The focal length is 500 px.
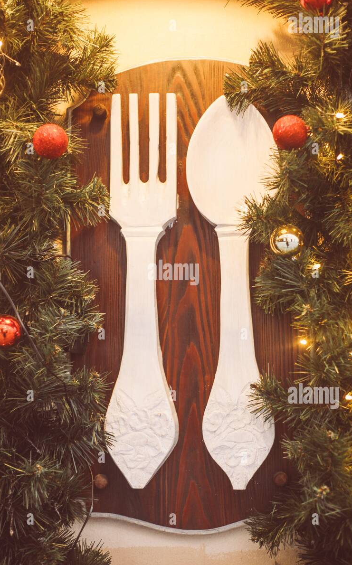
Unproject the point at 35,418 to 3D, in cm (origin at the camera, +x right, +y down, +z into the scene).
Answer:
(-31, 30, 112)

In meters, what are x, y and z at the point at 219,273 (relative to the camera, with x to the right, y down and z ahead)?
(0.11, -0.02, 1.29)

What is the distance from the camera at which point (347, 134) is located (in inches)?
41.4

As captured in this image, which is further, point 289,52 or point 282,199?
point 289,52

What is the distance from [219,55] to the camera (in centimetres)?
134

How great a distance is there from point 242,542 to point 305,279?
0.68 m

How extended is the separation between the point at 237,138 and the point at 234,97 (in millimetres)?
99

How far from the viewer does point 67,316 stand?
1.09m

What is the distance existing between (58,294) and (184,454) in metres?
0.51

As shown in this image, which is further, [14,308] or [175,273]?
[175,273]

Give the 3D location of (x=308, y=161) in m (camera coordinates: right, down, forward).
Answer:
(0.29, -0.27, 1.11)

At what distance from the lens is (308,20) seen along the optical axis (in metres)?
1.12

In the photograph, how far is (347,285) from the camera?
3.66 ft

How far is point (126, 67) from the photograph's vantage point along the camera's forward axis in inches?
52.7

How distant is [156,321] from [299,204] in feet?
1.52

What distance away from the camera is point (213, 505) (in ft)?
4.01

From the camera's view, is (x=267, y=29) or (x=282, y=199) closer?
(x=282, y=199)

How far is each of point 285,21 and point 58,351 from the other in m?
1.03

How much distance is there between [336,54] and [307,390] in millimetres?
741

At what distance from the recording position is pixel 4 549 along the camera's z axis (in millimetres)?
1056

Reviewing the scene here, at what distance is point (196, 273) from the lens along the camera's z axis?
1293 millimetres
